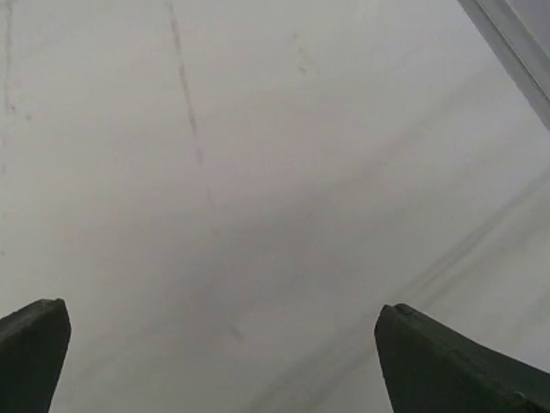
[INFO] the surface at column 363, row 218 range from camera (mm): 252
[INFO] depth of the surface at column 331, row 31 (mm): 326
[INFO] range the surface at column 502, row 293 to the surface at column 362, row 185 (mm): 77
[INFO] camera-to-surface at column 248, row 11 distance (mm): 331
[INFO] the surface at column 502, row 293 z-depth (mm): 236
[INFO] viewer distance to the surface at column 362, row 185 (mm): 263
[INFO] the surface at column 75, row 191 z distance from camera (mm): 247
